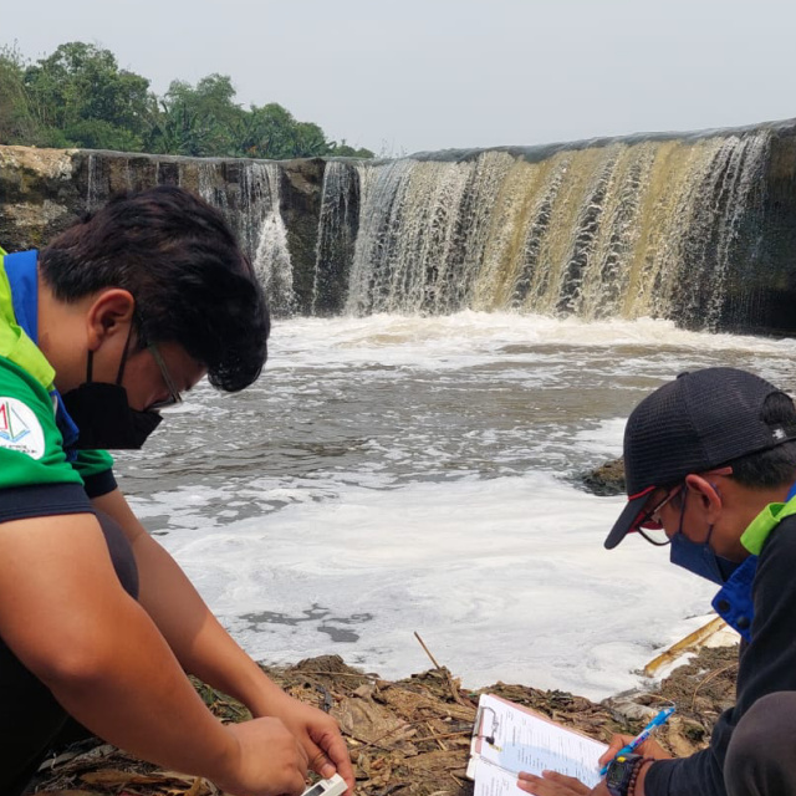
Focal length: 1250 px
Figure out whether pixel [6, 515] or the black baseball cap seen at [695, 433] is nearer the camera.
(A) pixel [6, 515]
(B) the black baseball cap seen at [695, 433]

(A) pixel [6, 515]

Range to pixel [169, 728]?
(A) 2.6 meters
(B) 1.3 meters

(B) 1.3 meters

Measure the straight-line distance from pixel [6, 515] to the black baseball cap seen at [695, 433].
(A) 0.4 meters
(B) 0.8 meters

(B) 0.8 meters

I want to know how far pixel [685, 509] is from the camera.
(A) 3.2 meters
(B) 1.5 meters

(B) 1.5 meters

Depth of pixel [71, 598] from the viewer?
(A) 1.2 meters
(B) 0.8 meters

(A) 1.2 meters

